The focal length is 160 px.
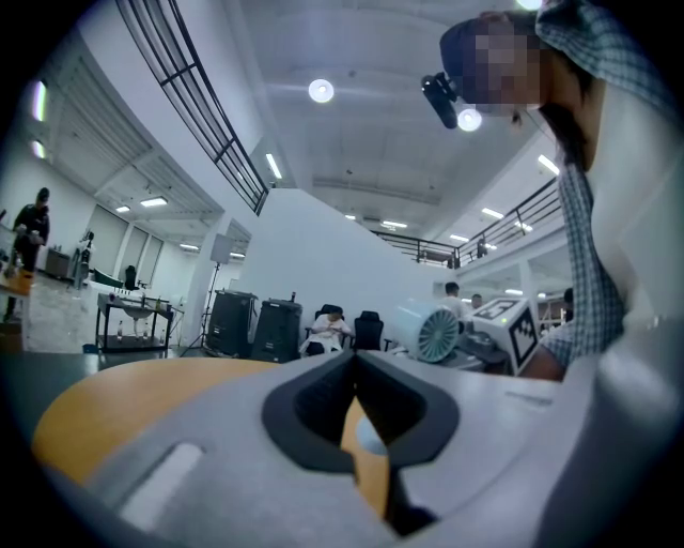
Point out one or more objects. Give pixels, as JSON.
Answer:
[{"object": "fan", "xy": [433, 330]}]

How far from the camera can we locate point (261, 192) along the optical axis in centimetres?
303.2

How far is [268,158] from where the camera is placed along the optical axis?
3.486 m

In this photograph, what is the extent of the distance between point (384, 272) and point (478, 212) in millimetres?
4779

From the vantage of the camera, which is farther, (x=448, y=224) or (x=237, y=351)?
(x=448, y=224)

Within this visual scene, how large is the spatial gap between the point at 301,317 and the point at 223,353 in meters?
1.235

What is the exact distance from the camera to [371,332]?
2400mm

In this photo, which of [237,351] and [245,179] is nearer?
[237,351]

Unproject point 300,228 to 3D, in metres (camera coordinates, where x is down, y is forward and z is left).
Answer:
(-0.824, 2.857, 0.816)

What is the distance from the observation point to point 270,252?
2.725 m

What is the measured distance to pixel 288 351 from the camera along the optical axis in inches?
71.10

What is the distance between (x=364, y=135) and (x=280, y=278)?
3.769 meters

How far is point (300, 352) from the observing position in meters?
1.921

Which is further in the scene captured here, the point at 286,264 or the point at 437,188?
the point at 437,188

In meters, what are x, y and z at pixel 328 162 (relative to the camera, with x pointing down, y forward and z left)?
(-3.199, 4.107, 0.478)

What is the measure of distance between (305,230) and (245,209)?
116.6 centimetres

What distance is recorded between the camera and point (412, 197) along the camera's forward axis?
4.939m

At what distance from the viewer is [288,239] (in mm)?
2794
